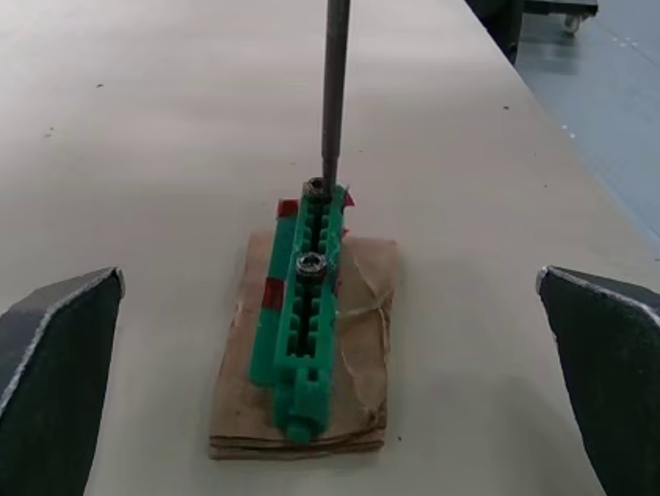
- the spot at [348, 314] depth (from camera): 10.9 cm.
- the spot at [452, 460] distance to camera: 9.6 cm.
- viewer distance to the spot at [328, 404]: 9.4 cm.
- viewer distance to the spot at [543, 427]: 10.1 cm.
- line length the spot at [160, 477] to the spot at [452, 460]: 4.4 cm.
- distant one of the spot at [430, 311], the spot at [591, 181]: The spot at [591, 181].
